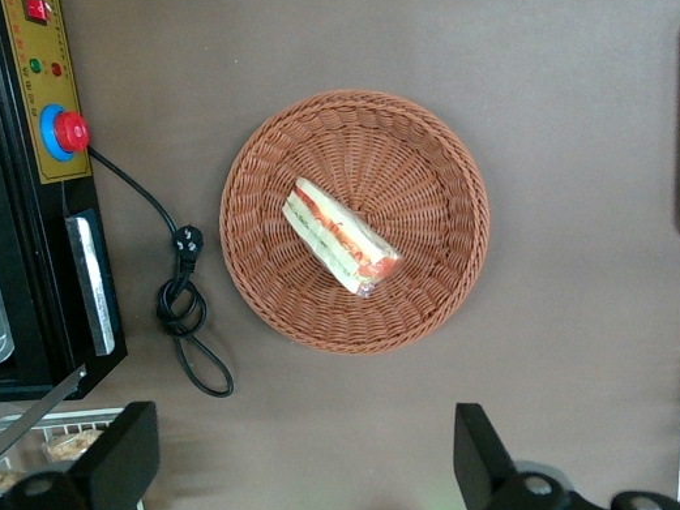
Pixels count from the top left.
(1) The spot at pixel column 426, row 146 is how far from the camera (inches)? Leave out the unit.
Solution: 21.5
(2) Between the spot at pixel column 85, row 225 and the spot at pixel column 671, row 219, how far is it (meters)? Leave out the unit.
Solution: 0.655
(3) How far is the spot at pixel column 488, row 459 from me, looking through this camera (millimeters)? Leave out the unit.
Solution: 115
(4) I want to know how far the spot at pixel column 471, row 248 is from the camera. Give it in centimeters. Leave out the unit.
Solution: 55.1
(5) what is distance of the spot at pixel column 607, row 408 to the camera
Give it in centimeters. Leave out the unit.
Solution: 65.2
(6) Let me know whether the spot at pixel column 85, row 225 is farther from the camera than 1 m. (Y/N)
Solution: N
